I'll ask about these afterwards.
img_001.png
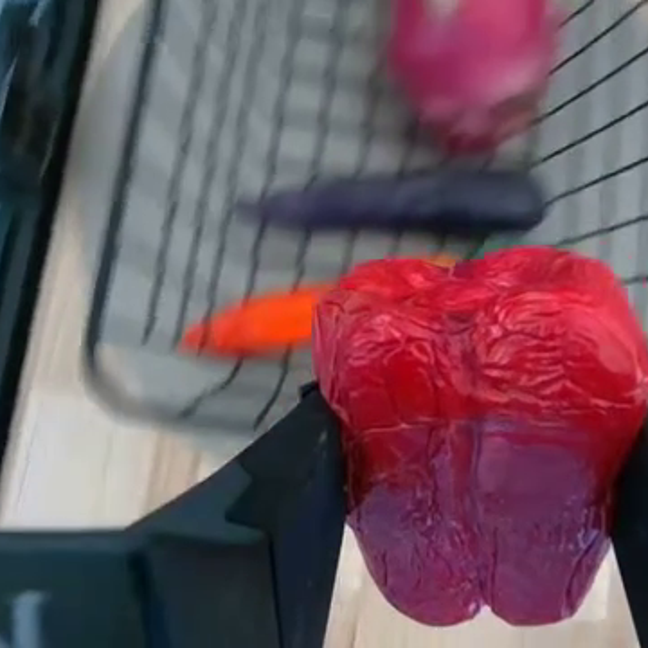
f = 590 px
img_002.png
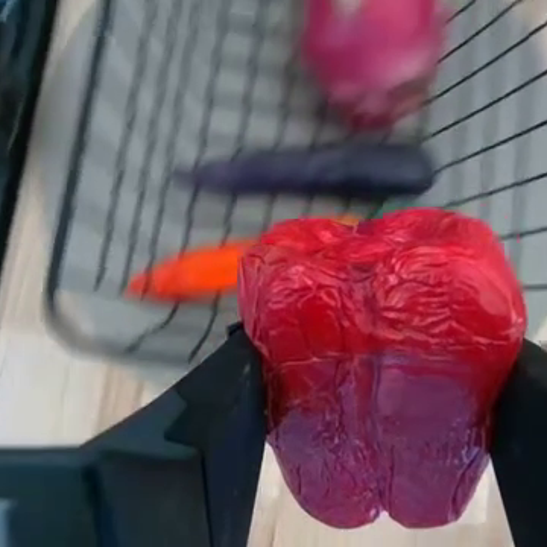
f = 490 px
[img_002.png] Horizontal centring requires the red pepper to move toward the left.
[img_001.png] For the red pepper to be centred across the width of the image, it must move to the left.
